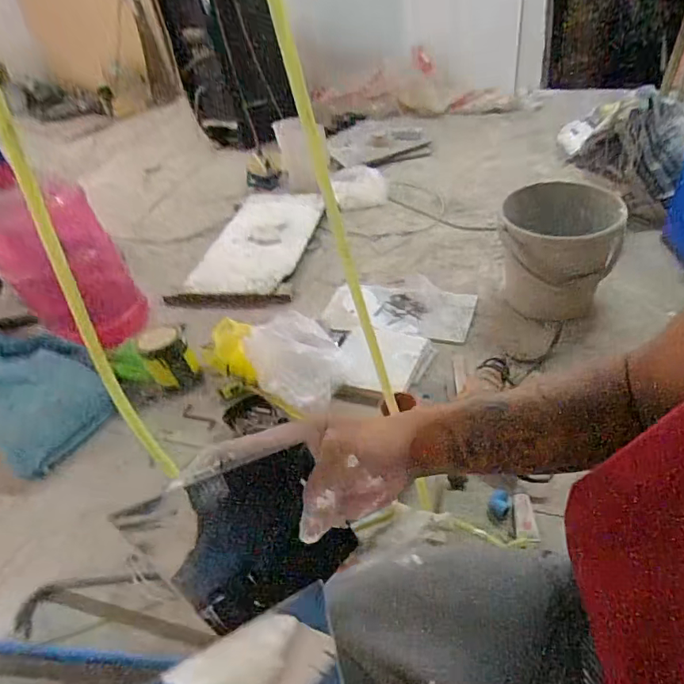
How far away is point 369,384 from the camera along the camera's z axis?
1.05 m

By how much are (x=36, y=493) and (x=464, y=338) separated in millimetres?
956

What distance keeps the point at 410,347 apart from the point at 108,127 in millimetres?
2034

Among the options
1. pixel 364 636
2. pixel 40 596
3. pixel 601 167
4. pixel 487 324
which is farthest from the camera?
pixel 601 167

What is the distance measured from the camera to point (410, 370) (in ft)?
3.50

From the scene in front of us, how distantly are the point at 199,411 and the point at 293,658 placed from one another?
926mm

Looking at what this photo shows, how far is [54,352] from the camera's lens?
115.9cm

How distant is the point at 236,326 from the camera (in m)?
1.19

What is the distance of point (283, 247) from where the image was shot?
1551mm

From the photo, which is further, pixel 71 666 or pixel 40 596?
pixel 40 596

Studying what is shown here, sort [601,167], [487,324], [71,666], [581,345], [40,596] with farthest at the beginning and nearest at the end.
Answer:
[601,167]
[487,324]
[581,345]
[40,596]
[71,666]

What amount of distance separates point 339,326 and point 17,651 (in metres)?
0.86

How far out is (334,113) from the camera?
219.3 cm

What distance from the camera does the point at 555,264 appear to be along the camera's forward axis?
1.03m

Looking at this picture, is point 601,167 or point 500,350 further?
point 601,167

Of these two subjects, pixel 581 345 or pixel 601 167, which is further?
pixel 601 167

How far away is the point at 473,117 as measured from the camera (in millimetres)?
2083

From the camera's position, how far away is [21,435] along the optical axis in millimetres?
1066

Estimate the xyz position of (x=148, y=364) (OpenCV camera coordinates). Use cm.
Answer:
(-39.7, 5.7, 112.0)

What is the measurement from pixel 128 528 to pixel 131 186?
2.10 metres

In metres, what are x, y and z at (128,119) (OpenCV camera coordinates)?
(-0.910, -0.967, 2.531)

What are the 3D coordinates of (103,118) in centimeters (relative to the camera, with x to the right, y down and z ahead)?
(-99.7, -94.9, 249.8)

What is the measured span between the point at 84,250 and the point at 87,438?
1.647 ft
